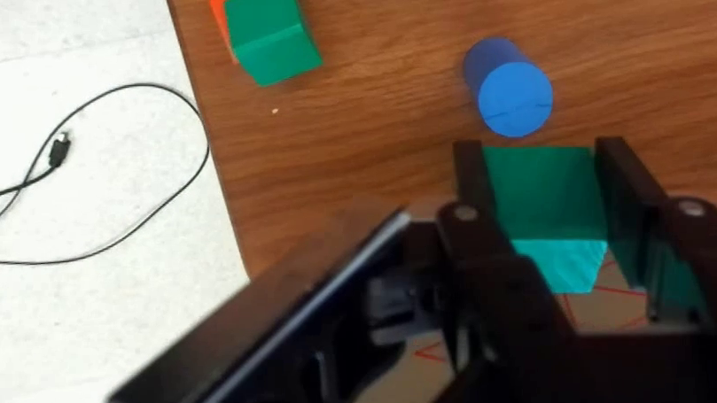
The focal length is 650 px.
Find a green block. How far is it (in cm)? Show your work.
Pixel: (274, 48)
Endpoints: (232, 49), (304, 20)
Span in pixels = √((304 − 232)² + (49 − 20)²) = 78 px
Real span ≈ 3.0 cm
Depth = focal length × real span / span in pixels = 650 × 3.0 / 78 = 25.0 cm
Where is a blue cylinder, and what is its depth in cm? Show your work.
Pixel: (506, 81)
Endpoints: (479, 113), (530, 62)
Span in pixels = √((530 − 479)² + (113 − 62)²) = 72 px
Real span ≈ 2.7 cm
Depth = focal length × real span / span in pixels = 650 × 2.7 / 72 = 24.4 cm
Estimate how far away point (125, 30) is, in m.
0.976
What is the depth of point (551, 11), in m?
0.294
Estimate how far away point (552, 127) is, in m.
0.307
